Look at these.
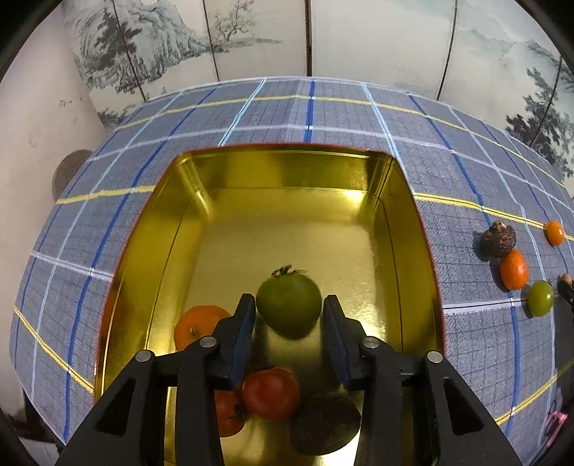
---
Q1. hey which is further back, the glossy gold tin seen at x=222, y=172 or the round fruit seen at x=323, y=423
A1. glossy gold tin

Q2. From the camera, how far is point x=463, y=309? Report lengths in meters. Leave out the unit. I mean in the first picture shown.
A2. 0.125

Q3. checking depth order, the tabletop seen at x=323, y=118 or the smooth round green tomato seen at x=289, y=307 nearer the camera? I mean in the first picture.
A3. smooth round green tomato

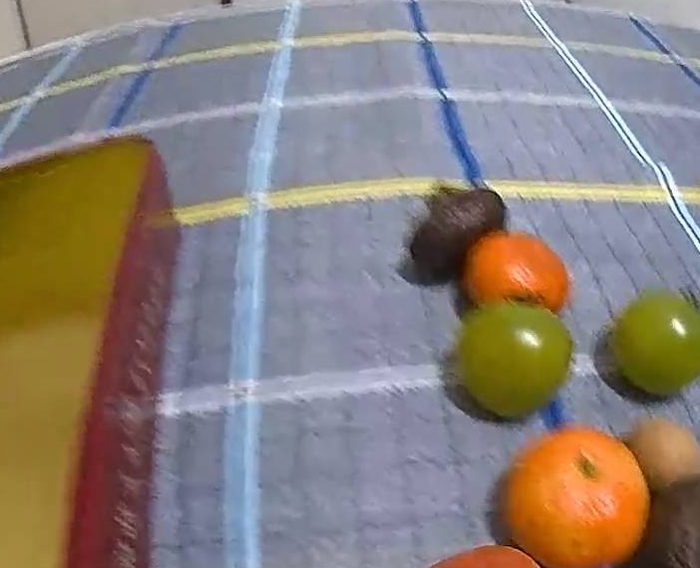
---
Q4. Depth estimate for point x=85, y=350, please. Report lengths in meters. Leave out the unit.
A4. 0.229

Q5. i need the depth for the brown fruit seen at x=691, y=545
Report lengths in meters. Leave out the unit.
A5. 0.127

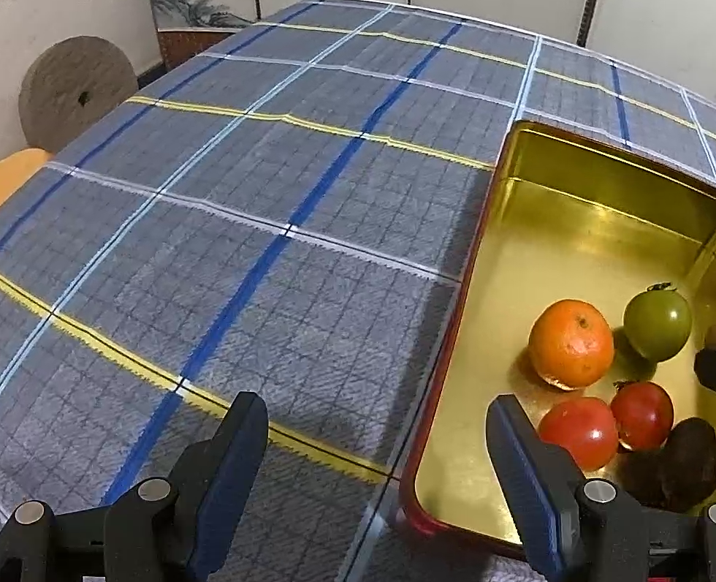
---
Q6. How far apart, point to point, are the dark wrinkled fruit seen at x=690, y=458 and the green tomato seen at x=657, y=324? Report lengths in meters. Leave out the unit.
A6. 0.068

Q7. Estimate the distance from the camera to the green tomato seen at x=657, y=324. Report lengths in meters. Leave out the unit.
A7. 0.179

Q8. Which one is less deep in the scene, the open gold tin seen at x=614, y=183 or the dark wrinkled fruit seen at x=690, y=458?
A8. dark wrinkled fruit

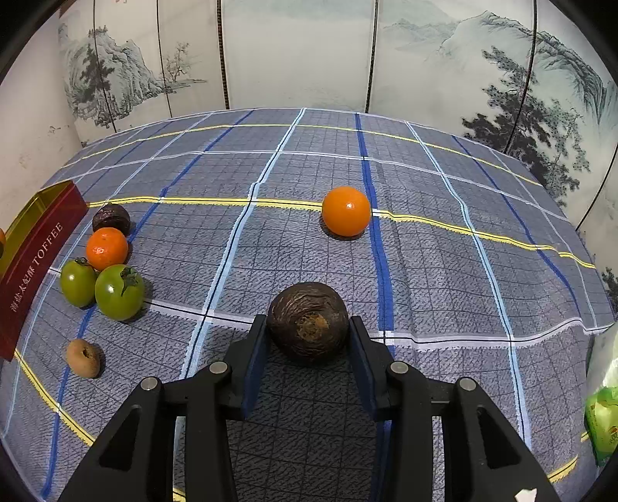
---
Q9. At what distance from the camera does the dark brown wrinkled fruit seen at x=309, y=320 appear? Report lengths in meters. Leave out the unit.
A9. 0.103

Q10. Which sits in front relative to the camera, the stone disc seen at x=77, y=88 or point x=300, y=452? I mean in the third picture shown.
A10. point x=300, y=452

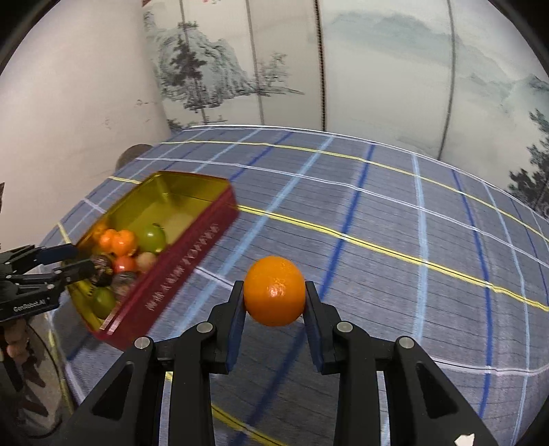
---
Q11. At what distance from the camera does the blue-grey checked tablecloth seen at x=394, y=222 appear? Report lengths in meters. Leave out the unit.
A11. 0.242

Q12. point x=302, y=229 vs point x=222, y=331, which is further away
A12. point x=302, y=229

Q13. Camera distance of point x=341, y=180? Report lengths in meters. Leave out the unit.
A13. 0.321

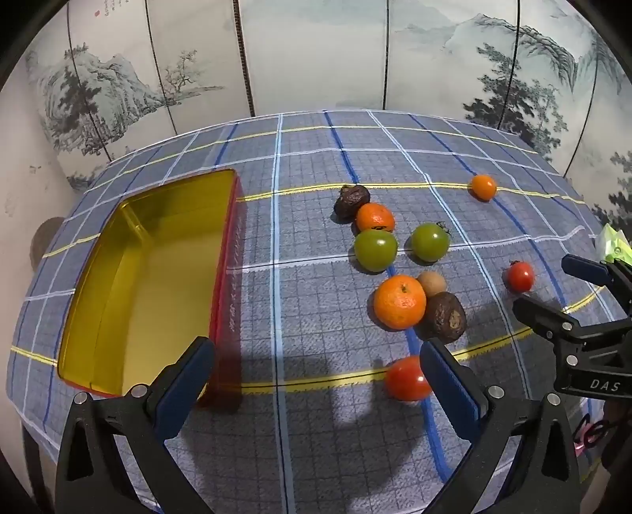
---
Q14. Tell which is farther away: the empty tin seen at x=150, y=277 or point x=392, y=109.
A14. point x=392, y=109

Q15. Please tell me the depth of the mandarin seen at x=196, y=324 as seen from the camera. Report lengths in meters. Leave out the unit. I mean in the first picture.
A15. 0.103

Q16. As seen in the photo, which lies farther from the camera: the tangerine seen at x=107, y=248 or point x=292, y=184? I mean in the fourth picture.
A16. point x=292, y=184

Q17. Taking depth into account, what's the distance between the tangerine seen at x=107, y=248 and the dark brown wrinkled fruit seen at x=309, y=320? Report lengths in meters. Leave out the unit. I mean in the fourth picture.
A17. 0.158

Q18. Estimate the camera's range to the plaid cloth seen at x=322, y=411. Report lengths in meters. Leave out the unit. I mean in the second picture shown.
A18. 0.200

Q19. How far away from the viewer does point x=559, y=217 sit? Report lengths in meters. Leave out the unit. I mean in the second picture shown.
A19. 0.271

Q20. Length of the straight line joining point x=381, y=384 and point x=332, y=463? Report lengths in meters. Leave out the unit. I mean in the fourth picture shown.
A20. 0.054

